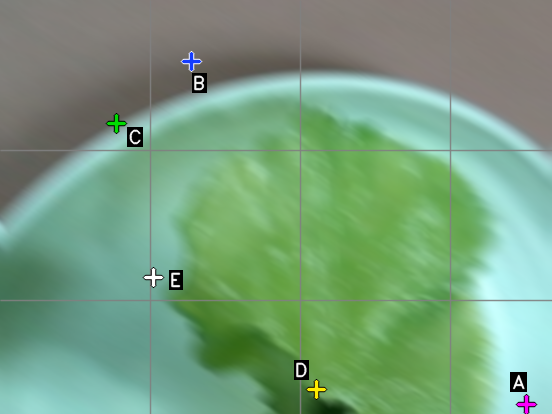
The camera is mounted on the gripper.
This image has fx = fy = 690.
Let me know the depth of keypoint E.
178 millimeters
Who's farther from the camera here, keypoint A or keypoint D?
Keypoint A
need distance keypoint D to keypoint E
50 millimeters
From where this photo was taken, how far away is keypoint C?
179 millimeters
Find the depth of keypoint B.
181 millimeters
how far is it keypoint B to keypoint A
144 millimeters
